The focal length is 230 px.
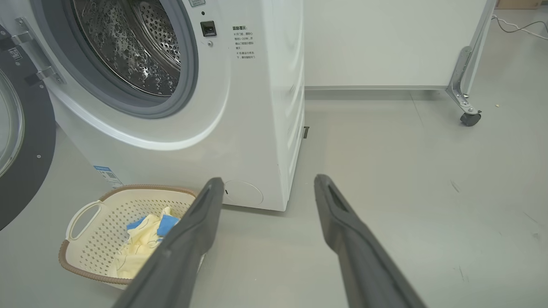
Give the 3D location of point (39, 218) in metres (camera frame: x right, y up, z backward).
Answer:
(-0.776, -0.214, -0.720)

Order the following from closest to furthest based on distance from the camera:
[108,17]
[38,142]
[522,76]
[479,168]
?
[38,142] < [108,17] < [479,168] < [522,76]

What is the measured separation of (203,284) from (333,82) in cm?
87.3

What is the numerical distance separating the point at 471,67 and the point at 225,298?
1.153 metres

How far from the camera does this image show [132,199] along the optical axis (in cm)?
59.7

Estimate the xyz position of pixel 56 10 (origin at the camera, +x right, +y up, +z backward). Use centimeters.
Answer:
(-40.7, 26.9, -40.2)

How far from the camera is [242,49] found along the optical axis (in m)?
0.346

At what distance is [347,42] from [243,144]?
67.0cm

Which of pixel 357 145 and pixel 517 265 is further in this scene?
pixel 357 145

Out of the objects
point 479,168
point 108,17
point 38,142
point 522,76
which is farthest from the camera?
point 522,76

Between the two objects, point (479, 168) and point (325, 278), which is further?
point (479, 168)

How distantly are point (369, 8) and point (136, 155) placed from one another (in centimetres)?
88.2

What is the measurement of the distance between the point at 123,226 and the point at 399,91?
1.175 m

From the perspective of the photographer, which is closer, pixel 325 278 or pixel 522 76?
pixel 325 278

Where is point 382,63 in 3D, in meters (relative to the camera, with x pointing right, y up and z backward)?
(0.426, 0.356, -0.912)

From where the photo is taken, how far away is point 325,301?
468 mm

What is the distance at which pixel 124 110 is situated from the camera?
0.506 metres

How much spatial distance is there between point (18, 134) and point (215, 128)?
381 millimetres

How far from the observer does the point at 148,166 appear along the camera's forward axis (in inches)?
23.79

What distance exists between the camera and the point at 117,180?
69.4 centimetres

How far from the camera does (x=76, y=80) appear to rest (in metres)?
0.471

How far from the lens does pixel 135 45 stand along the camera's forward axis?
56.8 centimetres

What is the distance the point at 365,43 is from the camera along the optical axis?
2.876 ft
